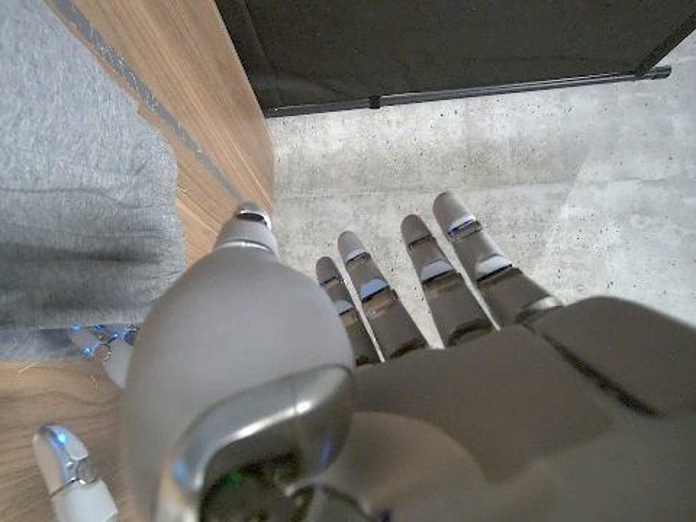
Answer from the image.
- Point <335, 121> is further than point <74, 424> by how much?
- About 63.7cm.
